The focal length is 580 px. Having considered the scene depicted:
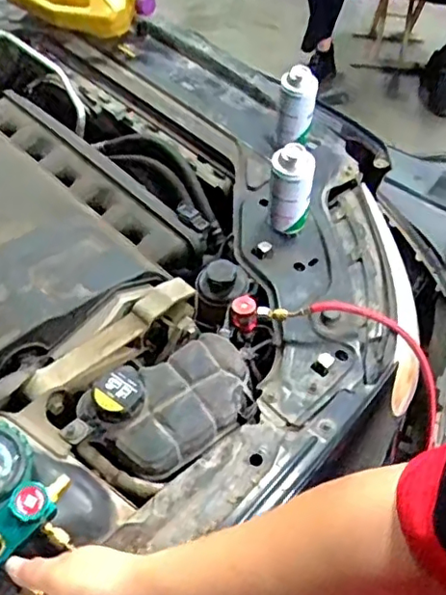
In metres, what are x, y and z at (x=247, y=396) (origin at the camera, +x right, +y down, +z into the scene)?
(0.031, 0.127, 0.735)

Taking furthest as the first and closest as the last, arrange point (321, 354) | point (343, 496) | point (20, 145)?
point (20, 145), point (321, 354), point (343, 496)

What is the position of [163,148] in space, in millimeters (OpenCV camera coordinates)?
(-109, -274, 1097)

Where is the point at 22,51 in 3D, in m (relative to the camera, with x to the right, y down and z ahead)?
(-0.430, -0.527, 1.310)

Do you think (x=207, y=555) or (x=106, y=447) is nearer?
(x=207, y=555)

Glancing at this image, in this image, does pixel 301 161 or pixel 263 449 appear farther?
pixel 301 161

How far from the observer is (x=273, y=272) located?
0.894m

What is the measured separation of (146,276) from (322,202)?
1.186 ft

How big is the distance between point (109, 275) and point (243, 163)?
0.426 metres

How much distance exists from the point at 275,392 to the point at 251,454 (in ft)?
0.328

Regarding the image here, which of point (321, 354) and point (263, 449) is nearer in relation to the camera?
point (263, 449)

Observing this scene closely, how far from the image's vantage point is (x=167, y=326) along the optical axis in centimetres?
78.0

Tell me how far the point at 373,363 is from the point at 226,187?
0.441 m

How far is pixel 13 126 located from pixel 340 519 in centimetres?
96.4

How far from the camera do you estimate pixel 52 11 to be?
4.191 ft

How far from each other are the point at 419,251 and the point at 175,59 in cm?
70.6

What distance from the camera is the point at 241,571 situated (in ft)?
1.288

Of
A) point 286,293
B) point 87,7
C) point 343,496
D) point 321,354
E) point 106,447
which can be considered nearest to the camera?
point 343,496

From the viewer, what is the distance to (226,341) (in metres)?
0.760

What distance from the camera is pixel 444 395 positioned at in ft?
3.626

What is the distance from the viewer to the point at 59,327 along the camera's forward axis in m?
0.733

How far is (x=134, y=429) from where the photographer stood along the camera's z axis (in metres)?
0.652

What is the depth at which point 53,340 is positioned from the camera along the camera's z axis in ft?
2.432
